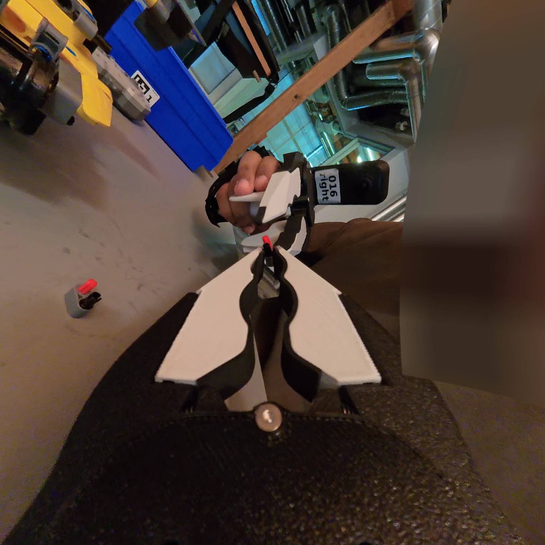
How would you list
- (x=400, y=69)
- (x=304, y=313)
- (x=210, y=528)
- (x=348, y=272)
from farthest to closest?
(x=400, y=69), (x=348, y=272), (x=304, y=313), (x=210, y=528)

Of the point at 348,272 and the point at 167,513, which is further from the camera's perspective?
the point at 348,272

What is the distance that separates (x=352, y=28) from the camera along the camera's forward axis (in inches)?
121.13

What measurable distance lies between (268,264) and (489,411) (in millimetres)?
224

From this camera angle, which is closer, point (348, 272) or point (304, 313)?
point (304, 313)

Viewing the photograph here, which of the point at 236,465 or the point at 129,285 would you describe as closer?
the point at 236,465

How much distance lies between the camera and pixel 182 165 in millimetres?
425

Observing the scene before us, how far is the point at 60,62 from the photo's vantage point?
0.096 meters

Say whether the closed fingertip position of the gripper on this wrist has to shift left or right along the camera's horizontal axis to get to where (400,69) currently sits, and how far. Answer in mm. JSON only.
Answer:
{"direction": "right", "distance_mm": 1241}

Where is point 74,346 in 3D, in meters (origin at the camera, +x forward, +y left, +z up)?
(0.107, 0.092, -0.035)

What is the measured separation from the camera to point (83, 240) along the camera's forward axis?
14.5cm

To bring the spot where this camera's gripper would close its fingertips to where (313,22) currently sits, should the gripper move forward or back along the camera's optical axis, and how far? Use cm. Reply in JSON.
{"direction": "forward", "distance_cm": 376.9}

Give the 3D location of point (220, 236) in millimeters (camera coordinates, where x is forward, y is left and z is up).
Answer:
(380, 86, 61)

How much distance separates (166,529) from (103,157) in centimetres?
27.5

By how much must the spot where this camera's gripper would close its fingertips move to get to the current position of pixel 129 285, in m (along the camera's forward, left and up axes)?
(0.003, 0.097, -0.023)

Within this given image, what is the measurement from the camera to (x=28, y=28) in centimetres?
9.3

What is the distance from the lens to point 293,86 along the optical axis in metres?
2.398

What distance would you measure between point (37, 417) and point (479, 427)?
0.282 m

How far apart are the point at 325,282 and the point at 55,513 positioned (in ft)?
0.315

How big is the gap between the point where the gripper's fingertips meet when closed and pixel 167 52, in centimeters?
38.8

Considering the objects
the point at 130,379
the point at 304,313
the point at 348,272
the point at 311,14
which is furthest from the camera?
the point at 311,14

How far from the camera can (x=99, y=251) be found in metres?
0.151

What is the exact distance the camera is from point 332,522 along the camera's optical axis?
38 mm

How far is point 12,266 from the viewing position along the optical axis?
4.10 inches

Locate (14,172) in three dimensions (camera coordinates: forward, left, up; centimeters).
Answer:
(13.1, 14.9, 5.7)

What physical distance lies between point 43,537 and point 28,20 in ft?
0.560

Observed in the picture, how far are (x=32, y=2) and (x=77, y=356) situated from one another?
160 mm
